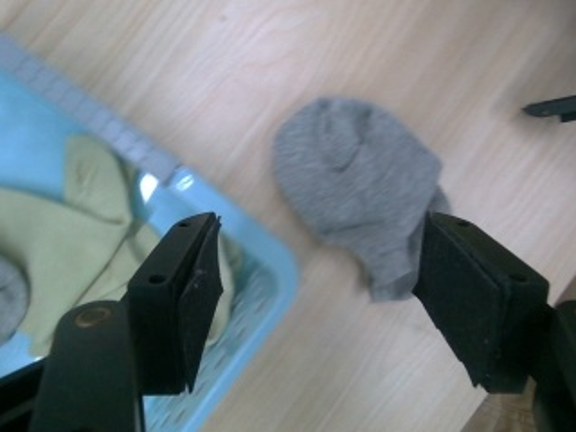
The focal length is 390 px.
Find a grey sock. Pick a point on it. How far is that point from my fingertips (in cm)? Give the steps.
Where the fingertips would meet: pixel (316, 242), depth ≈ 11.4 cm
Grey sock: pixel (357, 170), depth ≈ 21.8 cm
Forward = object depth − fingertip depth = 21.8 − 11.4 = 10.4 cm
Right of the fingertips ≈ 3.2 cm
Down from the fingertips ≈ -3.3 cm
Distance = √(forward² + right² + down²) = √(10.4² + 3.2² + (-3.3)²) = 11.4 cm
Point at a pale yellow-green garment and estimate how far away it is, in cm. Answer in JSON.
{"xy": [76, 243], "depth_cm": 21.3}
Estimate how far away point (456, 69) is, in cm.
24.0
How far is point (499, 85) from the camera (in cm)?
24.4
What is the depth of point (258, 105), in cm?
23.0
